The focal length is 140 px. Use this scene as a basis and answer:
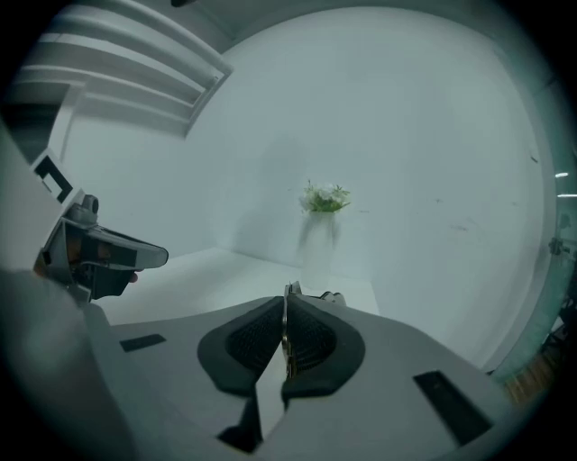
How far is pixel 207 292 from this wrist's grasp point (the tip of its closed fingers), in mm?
354

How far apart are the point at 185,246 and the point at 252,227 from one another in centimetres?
74.1

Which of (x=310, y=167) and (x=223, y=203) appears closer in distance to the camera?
(x=310, y=167)

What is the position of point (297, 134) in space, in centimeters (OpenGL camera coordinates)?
(3.9, 38.7, -48.9)

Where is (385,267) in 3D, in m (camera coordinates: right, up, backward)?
(0.339, -0.135, -0.409)

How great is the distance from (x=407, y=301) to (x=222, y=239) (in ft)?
3.001

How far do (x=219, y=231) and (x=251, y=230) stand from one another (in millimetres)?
239

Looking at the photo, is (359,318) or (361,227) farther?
(361,227)

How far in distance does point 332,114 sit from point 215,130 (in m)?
0.710

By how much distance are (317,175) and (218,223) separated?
590mm

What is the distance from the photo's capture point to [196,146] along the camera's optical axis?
0.797 m

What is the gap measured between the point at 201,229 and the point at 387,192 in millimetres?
1004

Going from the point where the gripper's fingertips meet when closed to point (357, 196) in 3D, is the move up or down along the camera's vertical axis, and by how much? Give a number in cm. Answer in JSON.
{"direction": "up", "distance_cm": 16.5}

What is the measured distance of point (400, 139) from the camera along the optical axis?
338 millimetres

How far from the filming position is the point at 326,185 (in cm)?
31.4

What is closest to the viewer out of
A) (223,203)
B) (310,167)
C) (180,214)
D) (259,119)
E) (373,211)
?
(373,211)

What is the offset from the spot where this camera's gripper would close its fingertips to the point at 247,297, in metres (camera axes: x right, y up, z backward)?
(-0.106, -0.136, -0.240)

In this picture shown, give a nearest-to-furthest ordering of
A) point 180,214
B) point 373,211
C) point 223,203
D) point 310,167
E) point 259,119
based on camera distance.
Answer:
point 373,211 → point 310,167 → point 259,119 → point 223,203 → point 180,214

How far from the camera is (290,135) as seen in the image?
502 mm

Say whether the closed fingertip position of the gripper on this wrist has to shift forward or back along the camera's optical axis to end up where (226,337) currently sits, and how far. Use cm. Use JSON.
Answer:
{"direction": "back", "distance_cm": 5.6}

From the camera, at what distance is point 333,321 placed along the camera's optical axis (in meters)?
0.064

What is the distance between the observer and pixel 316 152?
470 mm

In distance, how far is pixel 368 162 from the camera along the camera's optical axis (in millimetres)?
400

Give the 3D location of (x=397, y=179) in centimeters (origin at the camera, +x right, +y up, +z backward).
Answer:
(36.1, 16.6, -36.8)

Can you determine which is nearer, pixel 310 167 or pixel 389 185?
pixel 389 185

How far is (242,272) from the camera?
48.1 cm

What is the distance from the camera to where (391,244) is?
39.6 cm
